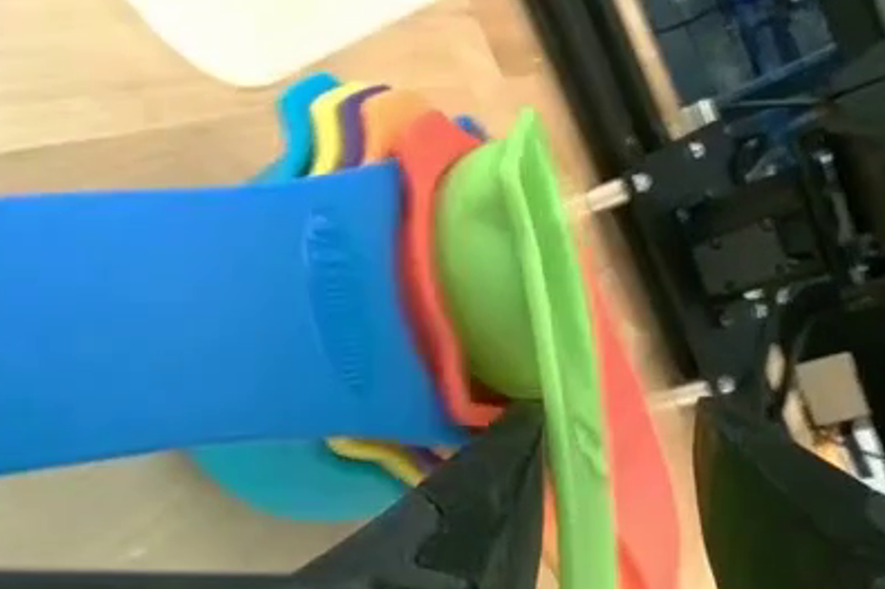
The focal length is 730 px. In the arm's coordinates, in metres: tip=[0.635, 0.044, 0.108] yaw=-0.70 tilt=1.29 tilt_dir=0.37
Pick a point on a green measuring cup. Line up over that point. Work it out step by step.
Green measuring cup: pixel (509, 269)
Going straight down, the gripper lands at: (327, 504)
Gap right in the picture ≈ -0.015 m, after correcting for the viewing angle (in raw pixels, the point is right of the landing spot)
Gap up in the picture ≈ 0.024 m
Picture right, in the arm's axes = (cos(yaw), sin(yaw)) = (cos(-0.70), sin(-0.70)) = (0.765, -0.644)
Picture up, in the arm's axes = (-sin(yaw), cos(yaw)) = (0.644, 0.765)
Move = gap right × picture right + gap up × picture up = -0.015 × (0.765, -0.644) + 0.024 × (0.644, 0.765) = (0.004, 0.028) m
Goal = tip + move = (0.635, 0.044) + (0.004, 0.028) = (0.639, 0.072) m
Length of the move = √(0.004² + 0.028²) = 0.028 m
Lined up before the move (within 0.02 m)? 0.028 ≥ 0.02, so no
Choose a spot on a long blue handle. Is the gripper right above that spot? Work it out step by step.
Long blue handle: pixel (180, 321)
Going straight down, the gripper lands at: (327, 504)
Gap right in the picture ≈ -0.051 m
Gap up in the picture ≈ 0.002 m
Picture right, in the arm's axes = (cos(yaw), sin(yaw)) = (cos(-0.70), sin(-0.70)) = (0.765, -0.644)
Picture up, in the arm's axes = (-sin(yaw), cos(yaw)) = (0.644, 0.765)
Move = gap right × picture right + gap up × picture up = -0.051 × (0.765, -0.644) + 0.002 × (0.644, 0.765) = (-0.038, 0.034) m
Goal = tip + move = (0.635, 0.044) + (-0.038, 0.034) = (0.597, 0.078) m
Length of the move = √((-0.038)² + 0.034²) = 0.051 m
Lined up (within 0.02 m)? 0.051 ≥ 0.02, so no
